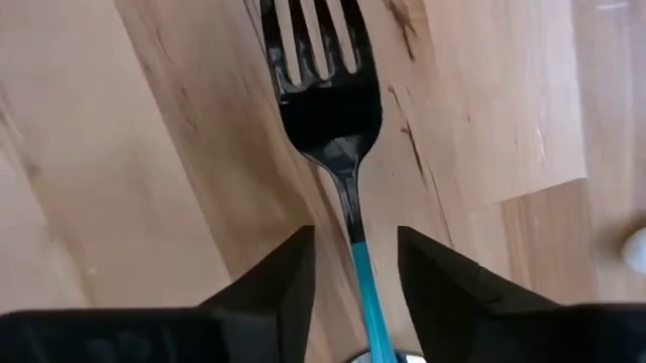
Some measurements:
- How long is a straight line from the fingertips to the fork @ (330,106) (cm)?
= 4.5
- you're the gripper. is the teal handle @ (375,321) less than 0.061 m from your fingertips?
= Yes.
